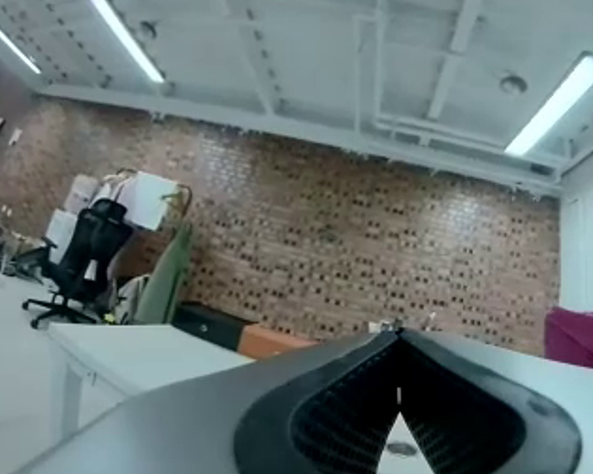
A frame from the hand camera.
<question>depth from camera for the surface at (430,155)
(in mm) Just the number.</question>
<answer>2563</answer>
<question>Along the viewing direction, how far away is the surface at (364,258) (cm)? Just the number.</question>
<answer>257.0</answer>
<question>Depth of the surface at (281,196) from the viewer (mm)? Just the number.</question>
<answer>2889</answer>
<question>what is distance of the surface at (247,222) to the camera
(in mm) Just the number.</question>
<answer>2908</answer>
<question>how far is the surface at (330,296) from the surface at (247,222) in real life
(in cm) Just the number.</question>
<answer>107.4</answer>
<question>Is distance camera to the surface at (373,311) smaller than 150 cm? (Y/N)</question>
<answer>N.</answer>
